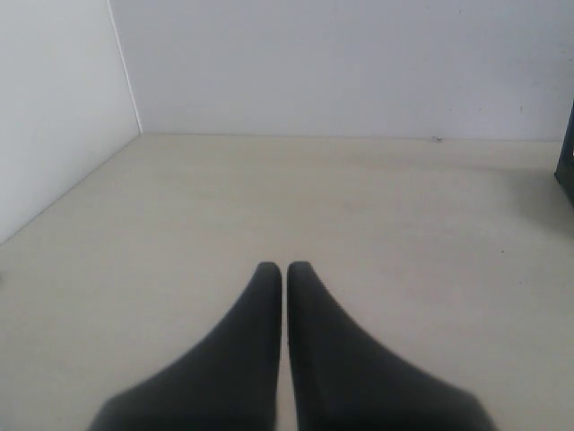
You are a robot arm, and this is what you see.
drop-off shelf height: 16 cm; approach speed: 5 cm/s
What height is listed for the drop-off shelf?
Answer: 16 cm
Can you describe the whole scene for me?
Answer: The camera looks out over a wide, light beige surface that is almost empty, with plain pale walls at the back and on the left. Two dark gripper fingers reach in from the bottom, close together. A dark object is partly visible at the right edge.
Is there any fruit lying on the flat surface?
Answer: No, there isn't.
Need depth of pixel (81, 358) from the camera.
Answer: approx. 36.6 centimetres
What's the as-the-crow-flies distance from the point at (567, 162) to pixel (39, 237)?
Answer: approx. 63.0 centimetres
what is distance of the point at (567, 162) to the camera
Answer: approx. 51.7 centimetres
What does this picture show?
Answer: A mostly bare beige surface bordered by pale walls, with dark gripper fingers at the bottom and part of a dark object at the right edge.
